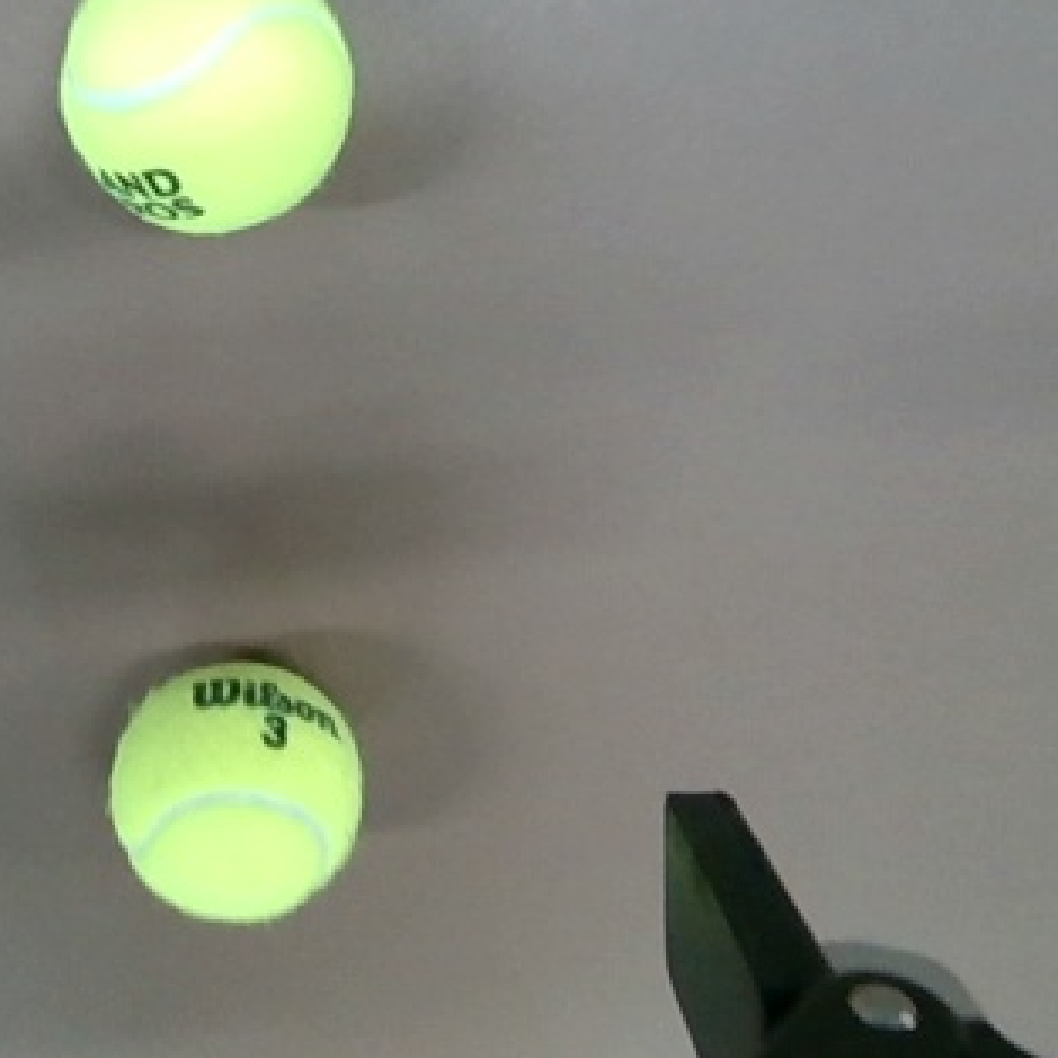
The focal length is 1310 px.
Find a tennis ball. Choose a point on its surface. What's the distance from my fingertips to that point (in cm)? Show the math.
Where the fingertips would meet: at (280, 819), depth ~ 16.4 cm
Tennis ball: at (204, 86), depth ~ 27.5 cm
Forward = object depth - fingertip depth = 27.5 - 16.4 = 11.1 cm
Right of the fingertips ~ -2.3 cm
Down from the fingertips ~ -11.4 cm
Total distance = sqrt(forward**2 + right**2 + down**2) = sqrt(11.1**2 + (-2.3)**2 + (-11.4)**2) = 16.1 cm
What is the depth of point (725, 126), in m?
0.33
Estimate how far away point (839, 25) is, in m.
0.32
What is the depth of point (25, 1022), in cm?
41.6
